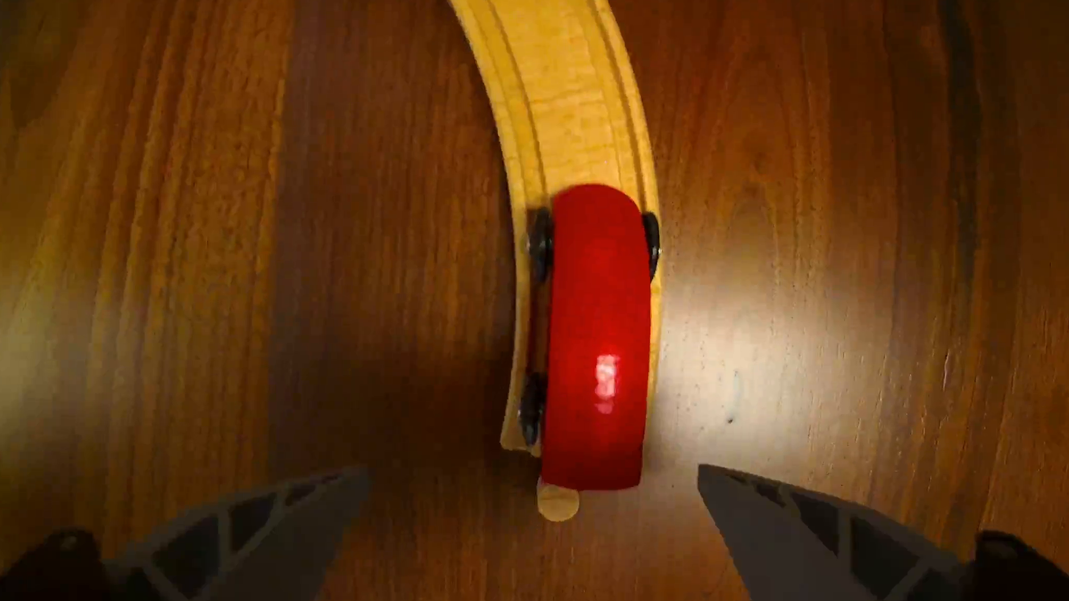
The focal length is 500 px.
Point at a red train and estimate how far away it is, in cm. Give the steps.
Position in the image: (596, 333)
Opposite edges: (581, 490), (598, 184)
Apparent size = √((598 − 581)² + (490 − 184)²) = 306 px
True size ≈ 7.5 cm
Depth = focal length × true size / apparent size = 500 × 7.5 / 306 = 12.3 cm
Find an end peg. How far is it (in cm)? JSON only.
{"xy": [557, 503], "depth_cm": 14.7}
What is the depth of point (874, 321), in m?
0.149
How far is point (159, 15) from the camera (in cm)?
13.9
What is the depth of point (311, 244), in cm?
14.6
